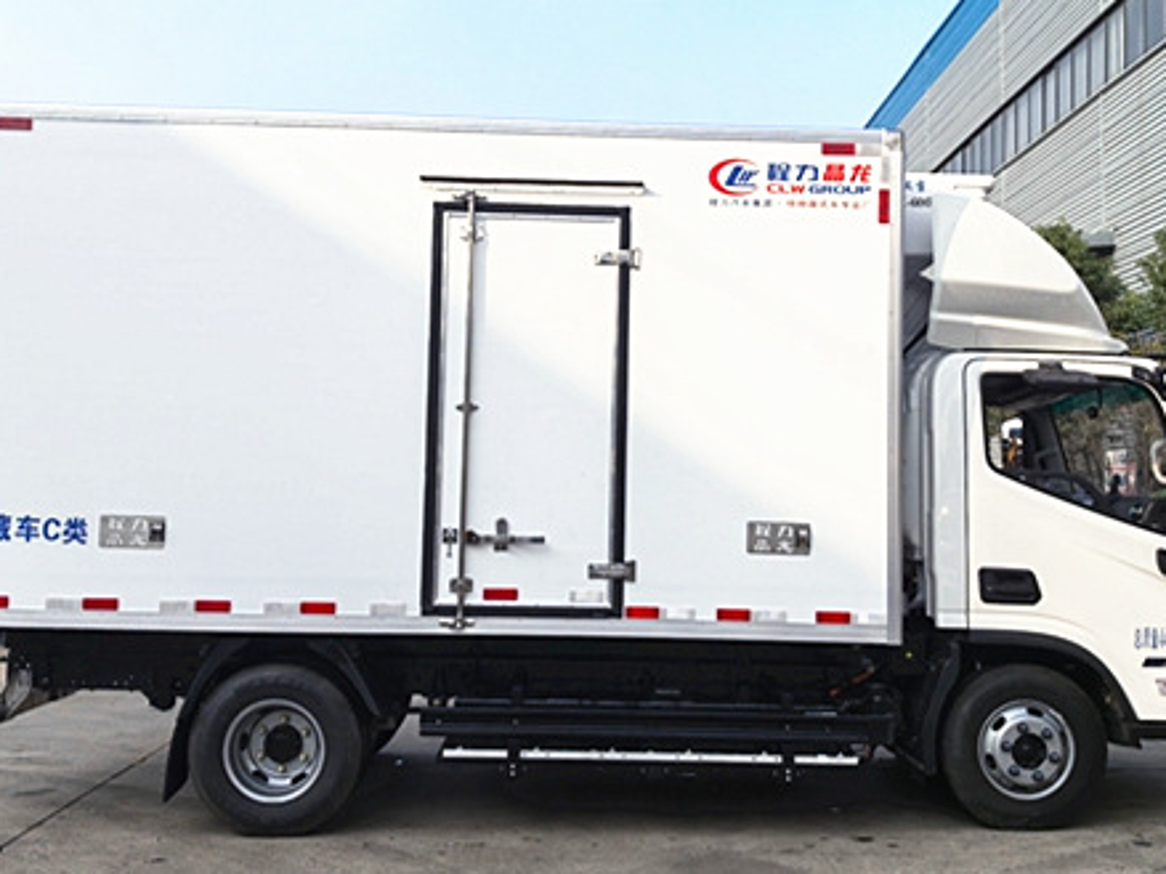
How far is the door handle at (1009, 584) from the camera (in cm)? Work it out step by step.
Endpoints: (979, 587), (1041, 589)
Physical size ≈ 28.2 cm
Size in the image = √((1041 − 979)² + (589 − 587)²) = 62 px
Focal length ≈ 1240 px
Distance from the camera = focal length × physical size / size in the image = 1240 × 28.2 / 62 = 564.0 cm
